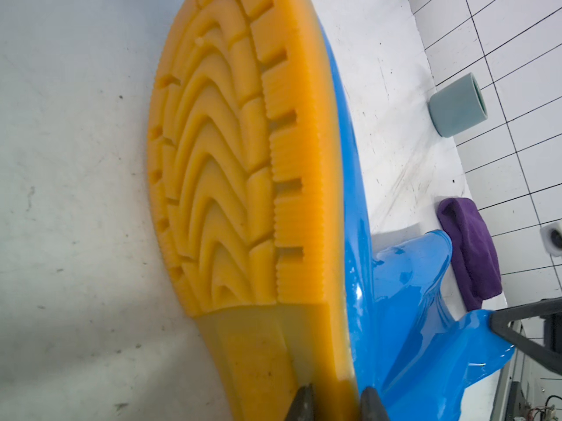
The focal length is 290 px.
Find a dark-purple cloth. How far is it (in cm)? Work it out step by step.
Location: (462, 224)
Edge pixels: (456, 198), (485, 299)
Span in the image = √((485 - 456)² + (299 - 198)²) = 105 px
Actual span ≈ 12.7 cm
Distance = focal length × actual span / span in the image = 290 × 12.7 / 105 = 35.1 cm
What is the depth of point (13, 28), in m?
0.092
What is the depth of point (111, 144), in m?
0.105
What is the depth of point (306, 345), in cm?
7.8
